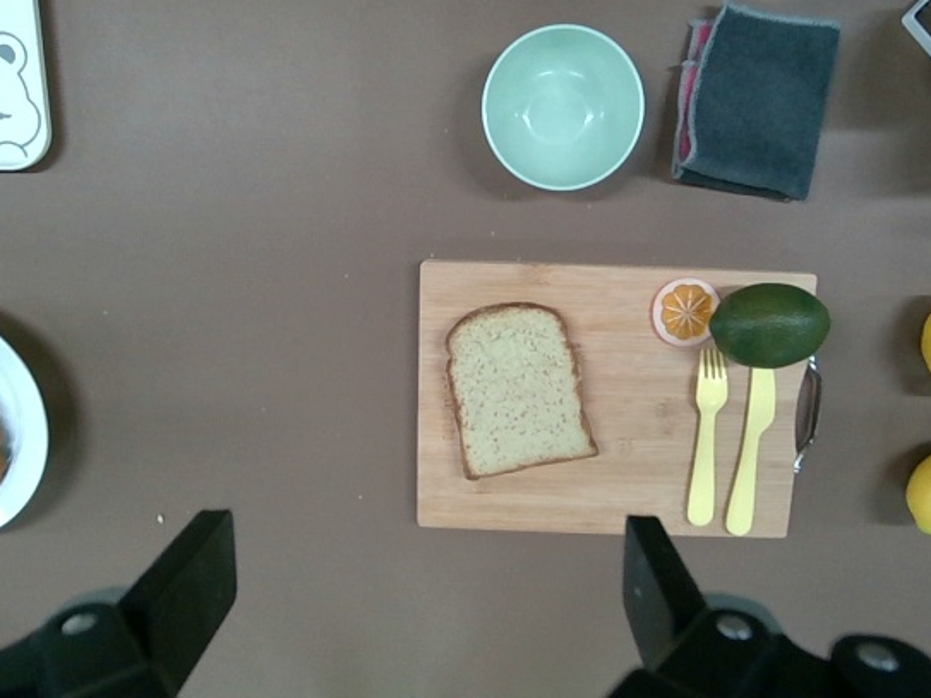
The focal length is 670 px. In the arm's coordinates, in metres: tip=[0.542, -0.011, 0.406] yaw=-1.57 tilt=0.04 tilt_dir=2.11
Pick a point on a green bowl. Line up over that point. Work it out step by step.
Green bowl: at (564, 88)
Where the gripper would land: (477, 296)
Error right in the image ≈ 0.072 m
Error up in the image ≈ 0.167 m
Image right, in the arm's axes = (cos(yaw), sin(yaw)) = (cos(-1.57), sin(-1.57)) = (0.001, -1.000)
Image up, in the arm's axes = (-sin(yaw), cos(yaw)) = (1.000, 0.001)
Move = error right × image right + error up × image up = 0.072 × (0.001, -1.000) + 0.167 × (1.000, 0.001) = (0.167, -0.072) m
New position = tip + move = (0.542, -0.011) + (0.167, -0.072) = (0.709, -0.083) m
Distance to move = √(0.167² + (-0.072)²) = 0.182 m
Lined up to begin with (within 0.02 m)? 0.182 ≥ 0.02, so no
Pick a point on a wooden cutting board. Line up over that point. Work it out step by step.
Wooden cutting board: at (636, 379)
Where the gripper would land: (477, 296)
Error right in the image ≈ 0.135 m
Error up in the image ≈ -0.073 m
Image right, in the arm's axes = (cos(yaw), sin(yaw)) = (cos(-1.57), sin(-1.57)) = (0.001, -1.000)
Image up, in the arm's axes = (-sin(yaw), cos(yaw)) = (1.000, 0.001)
Move = error right × image right + error up × image up = 0.135 × (0.001, -1.000) + (-0.073) × (1.000, 0.001) = (-0.073, -0.135) m
New position = tip + move = (0.542, -0.011) + (-0.073, -0.135) = (0.469, -0.146) m
Distance to move = √((-0.073)² + (-0.135)²) = 0.153 m
Lined up to begin with (within 0.02 m)? 0.153 ≥ 0.02, so no
